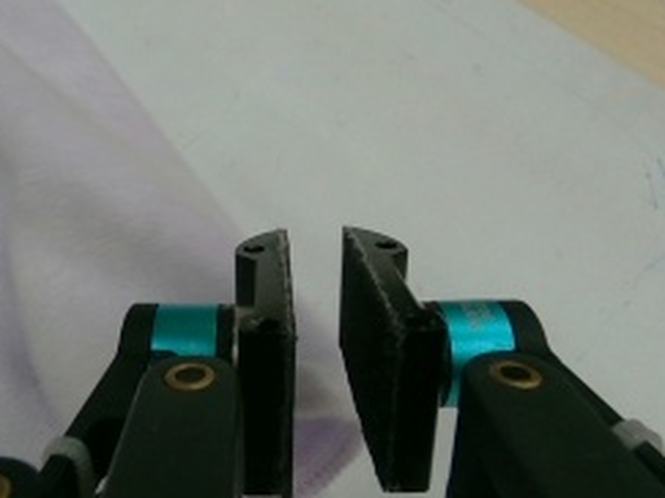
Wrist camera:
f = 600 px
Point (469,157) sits 0.202 m from the camera.
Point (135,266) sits 0.163 m from the camera.
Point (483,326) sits 0.083 m from the camera.
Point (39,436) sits 0.140 m from the camera.
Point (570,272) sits 0.186 m from the camera.
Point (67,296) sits 0.158 m from the camera.
